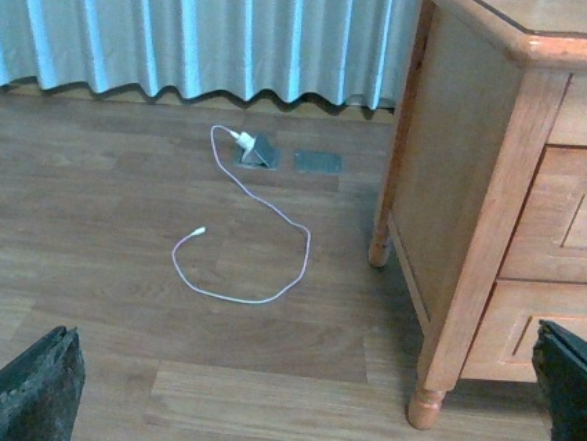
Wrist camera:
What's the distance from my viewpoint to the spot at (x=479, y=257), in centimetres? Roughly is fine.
56 centimetres
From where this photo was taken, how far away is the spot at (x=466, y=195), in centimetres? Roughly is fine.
58 centimetres
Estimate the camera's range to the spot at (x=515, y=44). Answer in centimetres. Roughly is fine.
45 centimetres
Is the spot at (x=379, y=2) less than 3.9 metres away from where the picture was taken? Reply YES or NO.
YES
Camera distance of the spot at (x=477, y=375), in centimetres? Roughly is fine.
66 centimetres
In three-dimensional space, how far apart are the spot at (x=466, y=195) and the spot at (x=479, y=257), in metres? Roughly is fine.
0.07 metres
